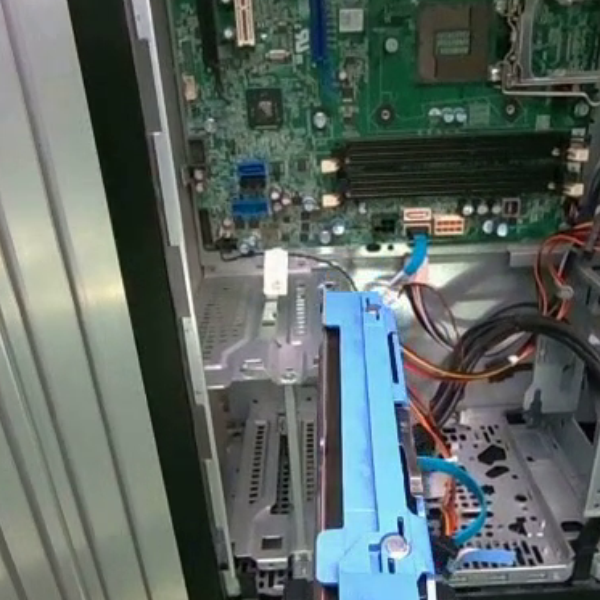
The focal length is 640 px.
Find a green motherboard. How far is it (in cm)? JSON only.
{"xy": [353, 121], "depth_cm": 38.2}
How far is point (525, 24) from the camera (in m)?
0.353
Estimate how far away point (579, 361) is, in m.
0.416
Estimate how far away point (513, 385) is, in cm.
49.3
